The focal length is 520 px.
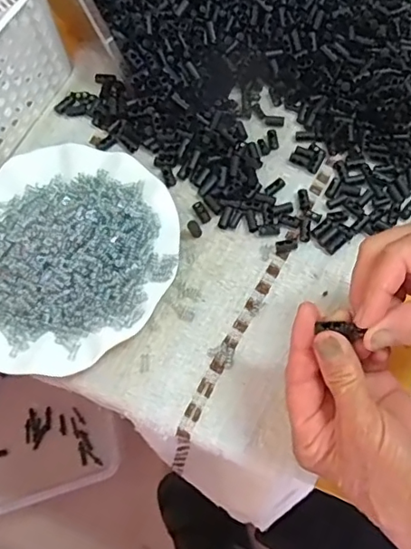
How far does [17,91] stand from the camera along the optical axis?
18.10 inches

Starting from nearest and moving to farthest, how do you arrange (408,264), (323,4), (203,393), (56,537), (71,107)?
(408,264) → (203,393) → (323,4) → (71,107) → (56,537)

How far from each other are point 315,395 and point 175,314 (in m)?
0.149

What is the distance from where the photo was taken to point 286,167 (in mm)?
458

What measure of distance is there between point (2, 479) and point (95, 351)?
60.4 centimetres

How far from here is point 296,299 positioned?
1.369 feet

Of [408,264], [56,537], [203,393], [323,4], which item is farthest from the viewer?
[56,537]

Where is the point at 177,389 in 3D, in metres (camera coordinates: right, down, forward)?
(-0.015, 0.080, 0.409)

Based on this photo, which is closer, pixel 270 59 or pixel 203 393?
pixel 203 393

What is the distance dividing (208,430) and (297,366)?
0.359 feet

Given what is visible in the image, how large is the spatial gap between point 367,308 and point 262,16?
1.016 feet

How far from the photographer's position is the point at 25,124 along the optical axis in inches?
19.43

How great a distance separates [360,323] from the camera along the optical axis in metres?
0.294

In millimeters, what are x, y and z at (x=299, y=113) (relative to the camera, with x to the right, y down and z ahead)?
(90, -155, 470)

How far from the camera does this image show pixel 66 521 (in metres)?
0.850

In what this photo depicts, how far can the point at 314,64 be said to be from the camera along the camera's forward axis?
1.505ft

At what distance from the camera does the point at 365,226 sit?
1.387ft

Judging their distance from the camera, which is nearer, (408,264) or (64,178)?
(408,264)

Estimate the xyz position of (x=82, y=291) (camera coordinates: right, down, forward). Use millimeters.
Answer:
(-85, 8, 411)

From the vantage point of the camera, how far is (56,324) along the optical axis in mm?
418

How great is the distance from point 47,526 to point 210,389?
0.556 m

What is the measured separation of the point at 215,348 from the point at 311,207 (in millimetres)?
142

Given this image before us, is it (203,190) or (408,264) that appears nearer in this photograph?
(408,264)
